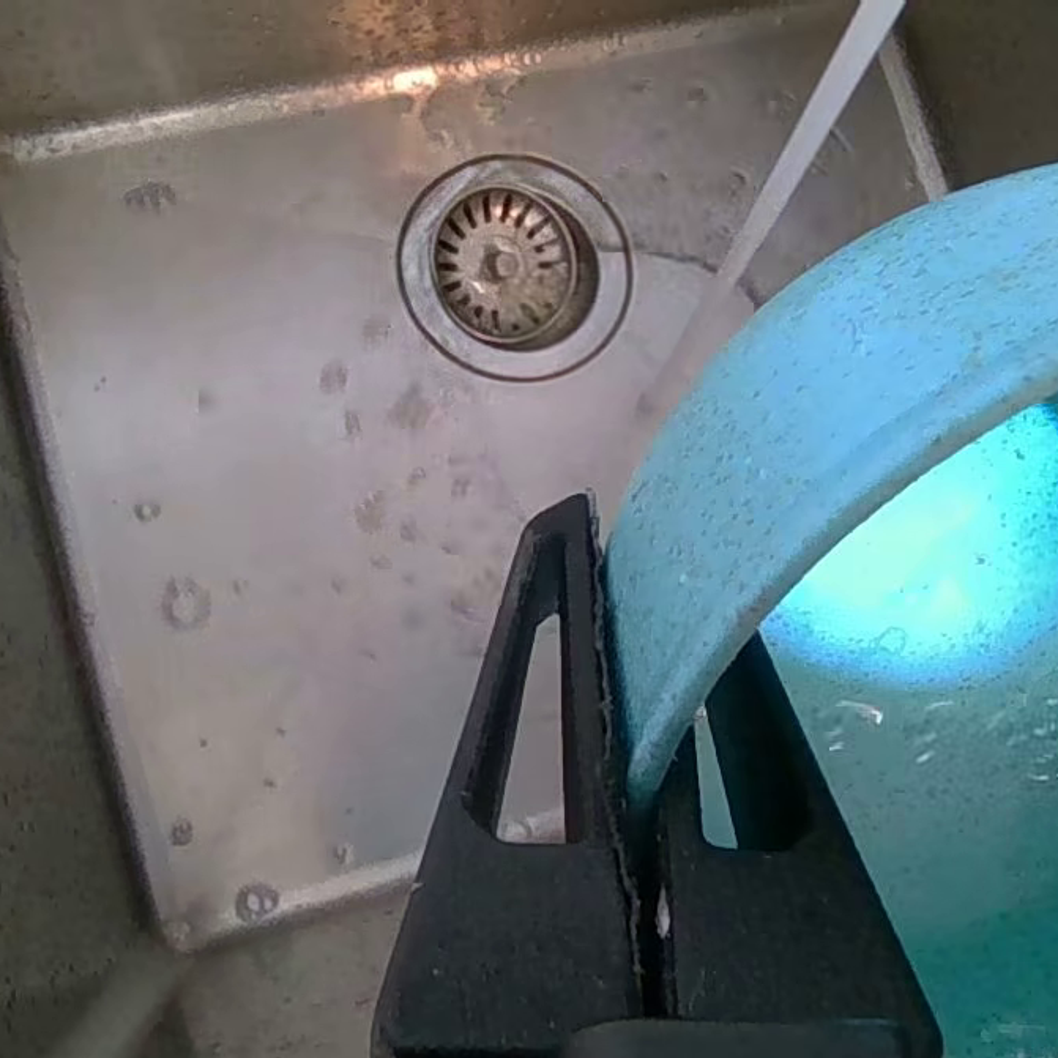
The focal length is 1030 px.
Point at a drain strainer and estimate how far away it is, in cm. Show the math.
Position in the image: (511, 246)
Edge pixels: (399, 268), (629, 268)
Size in the image = 629 - 399 = 230 px
True size ≈ 11.7 cm
Distance = focal length * true size / size in the image = 1030 * 11.7 / 230 = 52.4 cm
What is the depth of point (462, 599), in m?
0.489
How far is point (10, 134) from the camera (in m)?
0.481
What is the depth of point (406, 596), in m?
0.486
